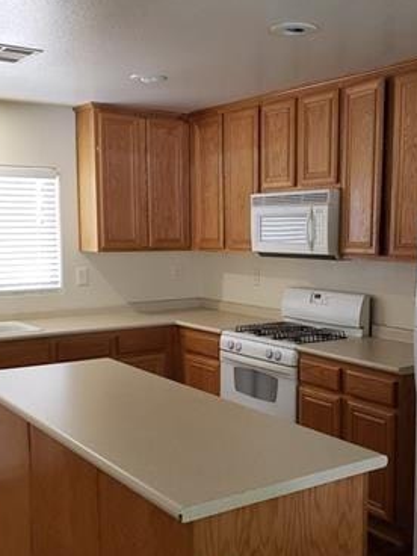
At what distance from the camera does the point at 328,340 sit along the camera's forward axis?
405 cm

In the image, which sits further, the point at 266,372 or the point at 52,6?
the point at 266,372

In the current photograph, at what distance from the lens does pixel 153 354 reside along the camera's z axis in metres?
4.89

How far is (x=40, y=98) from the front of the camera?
474 cm

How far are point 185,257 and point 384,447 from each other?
2.75 metres

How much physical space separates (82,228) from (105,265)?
34 cm

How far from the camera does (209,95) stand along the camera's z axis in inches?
181

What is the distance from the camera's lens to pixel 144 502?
189cm

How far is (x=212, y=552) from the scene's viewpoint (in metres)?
1.70

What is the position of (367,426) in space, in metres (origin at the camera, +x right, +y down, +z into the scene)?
(0.80, 0.75, 3.47)

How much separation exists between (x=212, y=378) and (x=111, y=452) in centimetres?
267

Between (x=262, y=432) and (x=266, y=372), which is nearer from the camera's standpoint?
(x=262, y=432)

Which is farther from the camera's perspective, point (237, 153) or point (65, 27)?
point (237, 153)

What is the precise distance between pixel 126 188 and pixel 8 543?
2.74 meters

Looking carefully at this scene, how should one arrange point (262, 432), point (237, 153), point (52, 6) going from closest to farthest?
1. point (262, 432)
2. point (52, 6)
3. point (237, 153)

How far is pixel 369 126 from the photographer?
3.83 metres

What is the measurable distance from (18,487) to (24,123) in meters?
2.92

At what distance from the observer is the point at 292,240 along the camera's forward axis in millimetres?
4282

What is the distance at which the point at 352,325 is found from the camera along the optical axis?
4218 mm

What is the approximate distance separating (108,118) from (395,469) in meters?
3.01

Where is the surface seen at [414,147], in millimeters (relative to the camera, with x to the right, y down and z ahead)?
(1044, -659, 3579)

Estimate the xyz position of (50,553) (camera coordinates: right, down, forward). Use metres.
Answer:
(-0.56, 0.99, 2.50)

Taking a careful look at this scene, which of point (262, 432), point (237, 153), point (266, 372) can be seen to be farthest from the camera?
point (237, 153)
